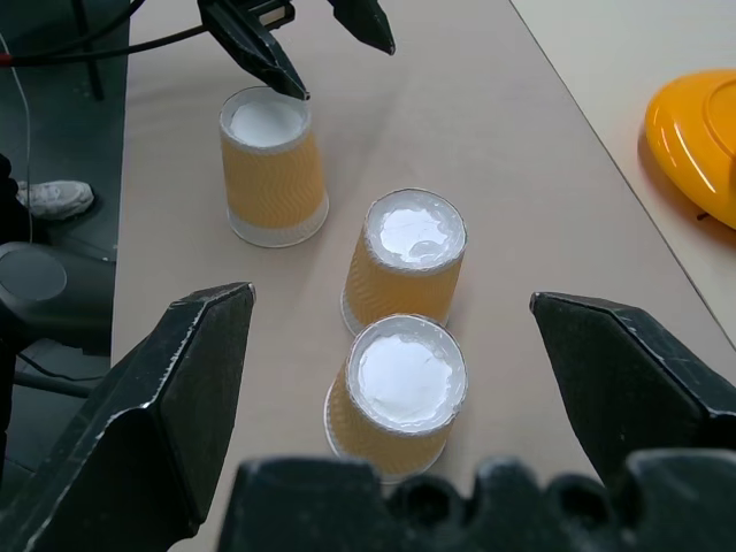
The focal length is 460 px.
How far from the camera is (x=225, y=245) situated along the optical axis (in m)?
0.32

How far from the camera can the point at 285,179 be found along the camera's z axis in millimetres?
274

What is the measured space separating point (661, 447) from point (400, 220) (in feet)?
0.60

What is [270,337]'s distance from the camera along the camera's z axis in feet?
0.94

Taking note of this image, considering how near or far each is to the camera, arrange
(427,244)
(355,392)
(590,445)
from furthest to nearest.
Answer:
(427,244) → (355,392) → (590,445)

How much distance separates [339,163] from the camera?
361 millimetres

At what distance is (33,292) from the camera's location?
427 millimetres

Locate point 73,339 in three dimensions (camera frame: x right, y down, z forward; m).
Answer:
(-0.297, 0.069, 0.461)

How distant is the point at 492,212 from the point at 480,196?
17 millimetres

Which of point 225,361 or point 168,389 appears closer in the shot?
point 168,389

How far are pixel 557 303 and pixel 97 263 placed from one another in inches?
19.98

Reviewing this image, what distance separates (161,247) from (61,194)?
1.13m

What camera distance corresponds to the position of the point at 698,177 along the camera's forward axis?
339mm

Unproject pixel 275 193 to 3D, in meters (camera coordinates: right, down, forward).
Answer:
(-0.053, -0.049, 0.279)

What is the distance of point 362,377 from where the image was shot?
0.19 m

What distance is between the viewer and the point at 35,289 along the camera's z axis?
0.43m

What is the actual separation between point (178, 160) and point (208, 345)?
31.5cm

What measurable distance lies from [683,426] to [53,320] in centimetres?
51.0

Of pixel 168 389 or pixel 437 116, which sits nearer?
pixel 168 389

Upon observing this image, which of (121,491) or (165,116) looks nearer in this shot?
(121,491)

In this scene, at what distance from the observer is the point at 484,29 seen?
47.8cm

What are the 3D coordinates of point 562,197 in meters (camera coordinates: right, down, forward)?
(0.161, -0.061, 0.363)

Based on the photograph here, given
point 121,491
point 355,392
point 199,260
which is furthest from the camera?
point 199,260
